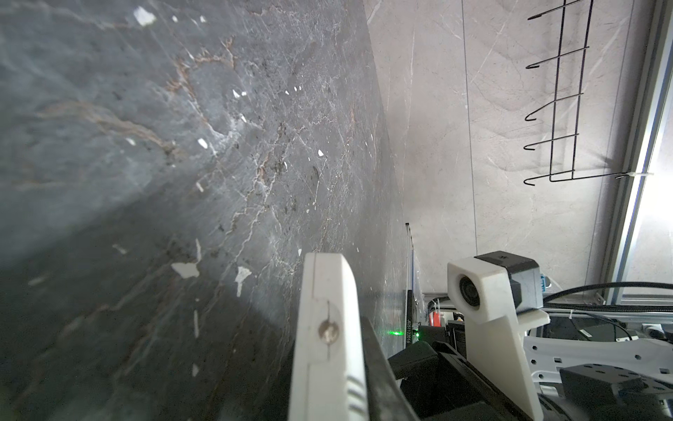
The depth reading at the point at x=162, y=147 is 75 mm.
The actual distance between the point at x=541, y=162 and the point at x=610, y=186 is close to 156 mm.
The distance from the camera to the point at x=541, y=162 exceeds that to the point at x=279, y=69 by 398 mm.
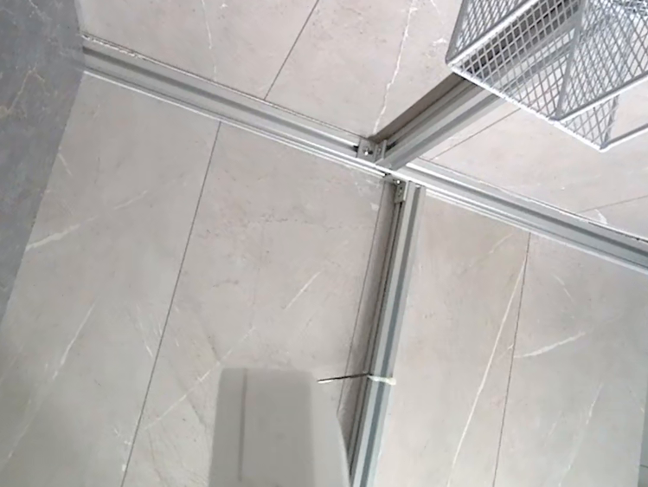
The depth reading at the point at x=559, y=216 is 930 mm.
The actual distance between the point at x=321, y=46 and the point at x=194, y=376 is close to 417 mm.
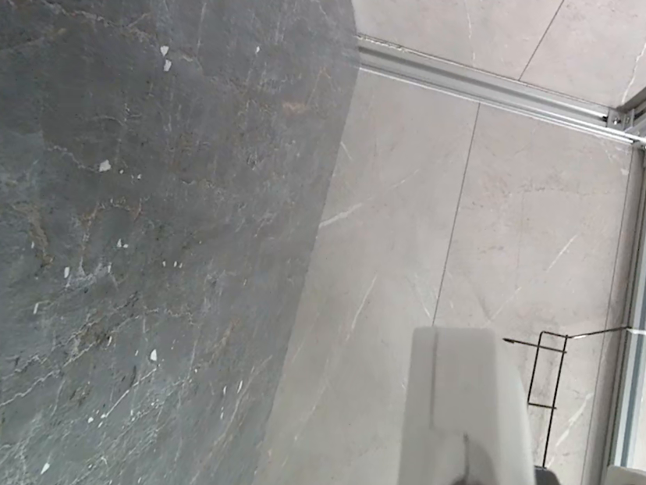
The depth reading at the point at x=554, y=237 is 729 mm.
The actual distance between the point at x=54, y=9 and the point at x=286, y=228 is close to 368 mm.
